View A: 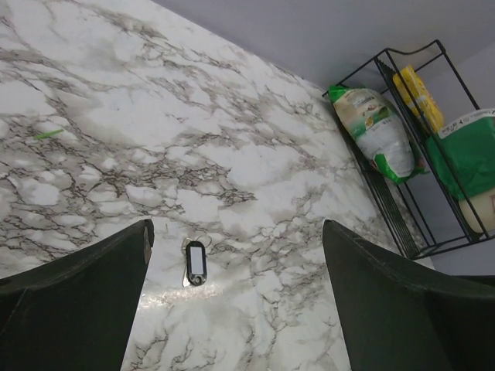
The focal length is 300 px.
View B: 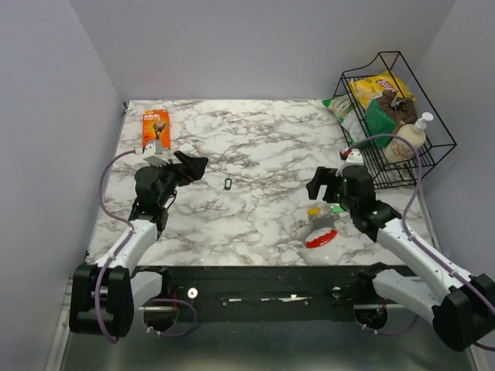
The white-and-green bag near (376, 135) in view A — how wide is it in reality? Close to 107mm.
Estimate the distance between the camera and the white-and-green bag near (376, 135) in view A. The depth is 654mm.
